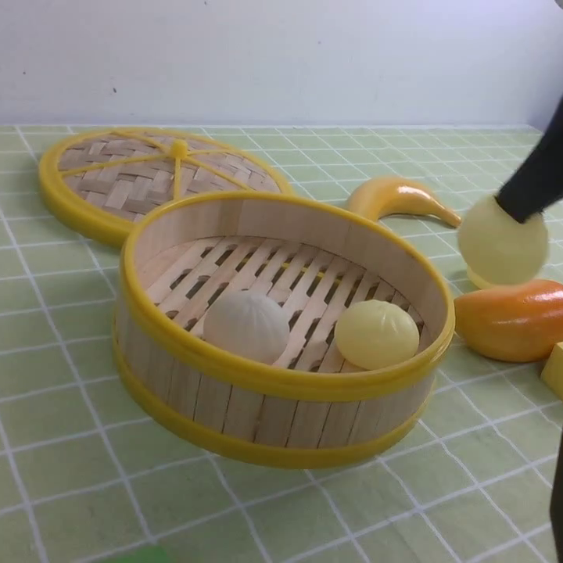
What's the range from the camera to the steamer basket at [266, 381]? I'd say 0.370 meters.
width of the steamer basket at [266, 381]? Around 0.198 meters, I'd say.
